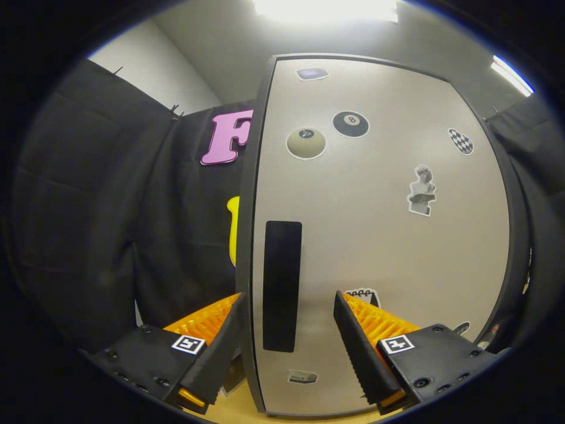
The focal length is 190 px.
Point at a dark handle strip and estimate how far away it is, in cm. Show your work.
Pixel: (282, 285)
Edges: (262, 285), (299, 287)
Size in the image = √((299 - 262)² + (287 - 285)²) = 37 px
Real size ≈ 3.3 cm
Depth = focal length · real size / size in the image = 190 · 3.3 / 37 = 16.9 cm
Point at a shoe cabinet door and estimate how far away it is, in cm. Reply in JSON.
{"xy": [386, 247], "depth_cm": 16.6}
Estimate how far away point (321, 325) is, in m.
0.158
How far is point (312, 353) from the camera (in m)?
0.151
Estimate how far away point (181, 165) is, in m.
0.826
